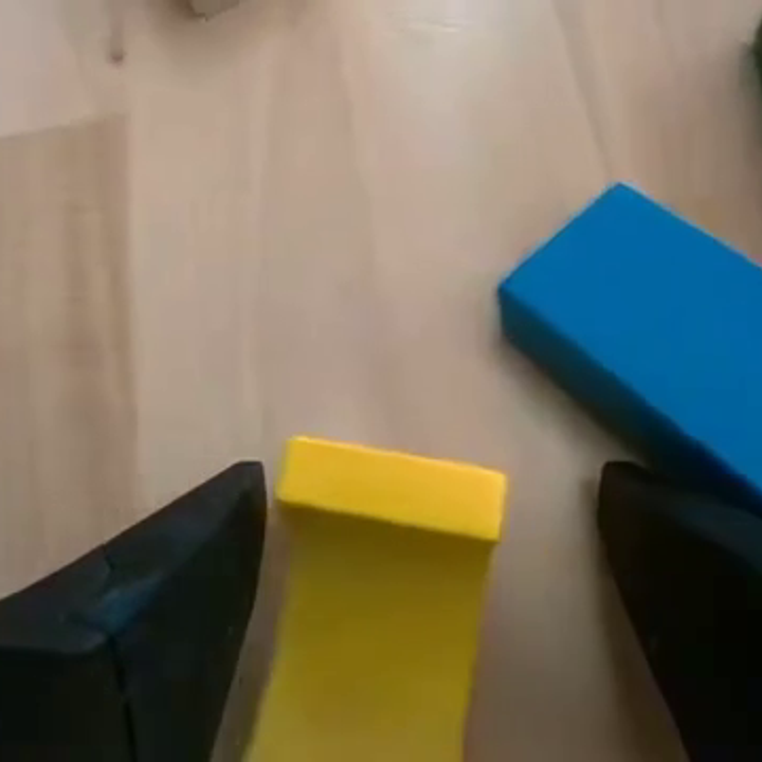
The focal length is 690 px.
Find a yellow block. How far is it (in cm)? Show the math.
Location: (390, 511)
Edge pixels: (287, 600), (476, 624)
Size in pixels = sqrt((476 - 287)^2 + (624 - 600)^2) = 191 px
Actual size ≈ 2.6 cm
Depth = focal length * actual size / size in pixels = 690 * 2.6 / 191 = 9.4 cm
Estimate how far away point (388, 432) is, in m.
0.119
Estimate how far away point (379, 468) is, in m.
0.088
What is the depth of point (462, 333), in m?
0.124
